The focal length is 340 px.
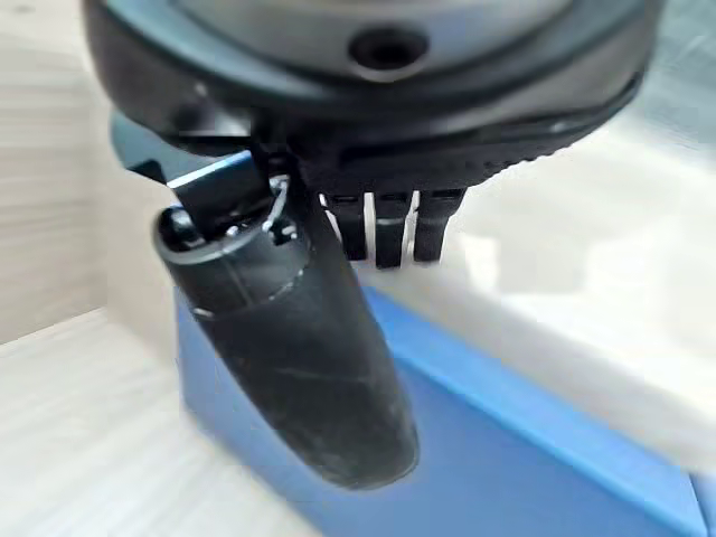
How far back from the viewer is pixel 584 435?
152 millimetres

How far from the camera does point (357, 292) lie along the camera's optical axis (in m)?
0.075

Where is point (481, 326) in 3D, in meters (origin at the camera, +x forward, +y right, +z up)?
(0.186, 0.069, -0.026)

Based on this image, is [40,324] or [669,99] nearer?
[669,99]

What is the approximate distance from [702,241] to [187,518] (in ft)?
1.105

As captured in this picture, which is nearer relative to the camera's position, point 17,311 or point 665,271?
point 665,271

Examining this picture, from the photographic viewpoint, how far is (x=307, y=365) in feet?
0.225

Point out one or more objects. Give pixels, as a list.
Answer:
- blue folder (515, 446)

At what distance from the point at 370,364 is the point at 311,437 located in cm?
2.2

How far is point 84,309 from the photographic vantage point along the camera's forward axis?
350 mm

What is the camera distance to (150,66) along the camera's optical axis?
4.3 cm

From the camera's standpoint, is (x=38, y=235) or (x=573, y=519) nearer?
(x=573, y=519)

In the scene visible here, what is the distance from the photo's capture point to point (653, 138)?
12.7cm

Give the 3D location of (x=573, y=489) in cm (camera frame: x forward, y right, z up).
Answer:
(14.1, 9.1, -8.9)

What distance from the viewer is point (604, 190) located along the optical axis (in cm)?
13.9

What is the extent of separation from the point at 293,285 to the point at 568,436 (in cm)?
15.2

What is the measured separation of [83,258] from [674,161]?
1.421 feet

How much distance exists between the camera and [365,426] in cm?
8.3
